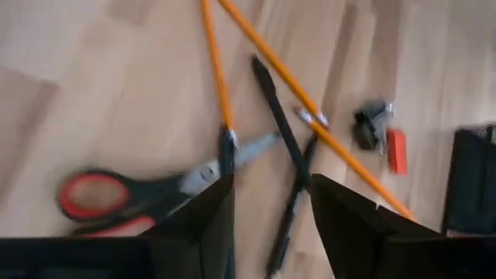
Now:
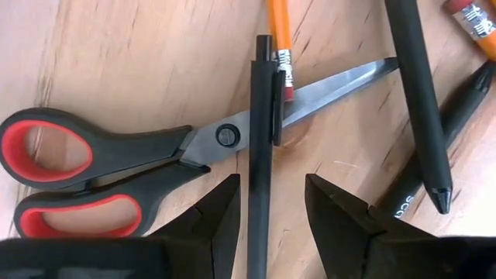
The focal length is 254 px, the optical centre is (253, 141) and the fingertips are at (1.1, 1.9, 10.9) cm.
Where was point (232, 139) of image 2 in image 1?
[208, 174]
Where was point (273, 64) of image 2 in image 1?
[228, 137]
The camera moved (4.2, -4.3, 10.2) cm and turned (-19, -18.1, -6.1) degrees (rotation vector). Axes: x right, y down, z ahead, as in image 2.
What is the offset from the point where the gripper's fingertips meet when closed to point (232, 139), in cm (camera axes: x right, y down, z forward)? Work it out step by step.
Same point in image 1: (208, 174)
Lens distortion: small
With the camera's turn undone = (208, 174) rotated by (19, 18.1, 6.1) degrees = (291, 88)
Disparity in x = 291 − 232 = 59 px
Pixels from centre = 291 − 253 = 38 px
Depth = (focal length × move right − pixels from centre × move ahead) / disparity = (254 × 4.2 − 38 × 10.2) / 59 = (1066.8 − 387.6) / 59 = 679.2 / 59 = 11.5 cm
Right of the camera = (x − centre x) × depth / focal length = (232 − 253) × 11.5 / 254 = -1.0 cm
Down from the camera = (y − centre y) × depth / focal length = (139 − 141) × 11.5 / 254 = -0.1 cm
From the fingertips = (right, down, depth) − fingertips = (-1.0, -0.1, 11.5) − (1.1, 1.9, 10.9) = (-2.1, -2.0, 0.6) cm
Between the fingers? maybe
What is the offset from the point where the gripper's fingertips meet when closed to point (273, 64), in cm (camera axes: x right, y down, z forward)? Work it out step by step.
Same point in image 1: (228, 137)
Lens distortion: small
With the camera's turn undone = (228, 137) rotated by (19, 18.1, 6.1) degrees = (316, 49)
Disparity in x = 316 − 273 = 43 px
Pixels from centre = 316 − 253 = 63 px
Depth = (focal length × move right − pixels from centre × move ahead) / disparity = (254 × 4.2 − 63 × 10.2) / 43 = (1066.8 − 642.6) / 43 = 424.2 / 43 = 9.9 cm
Right of the camera = (x − centre x) × depth / focal length = (273 − 253) × 9.9 / 254 = 0.8 cm
Down from the camera = (y − centre y) × depth / focal length = (64 − 141) × 9.9 / 254 = -3.0 cm
From the fingertips = (right, down, depth) − fingertips = (0.8, -3.0, 9.9) − (1.1, 1.9, 10.9) = (-0.3, -4.9, -1.0) cm
Between the fingers? no
